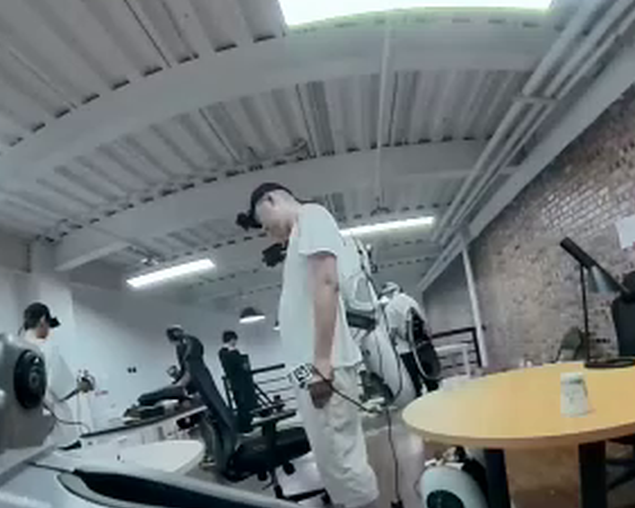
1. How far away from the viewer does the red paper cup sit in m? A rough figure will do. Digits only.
not in the image
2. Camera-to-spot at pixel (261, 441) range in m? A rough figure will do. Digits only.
1.6
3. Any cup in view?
yes
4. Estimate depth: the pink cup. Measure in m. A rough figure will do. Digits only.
can't see any pink cup
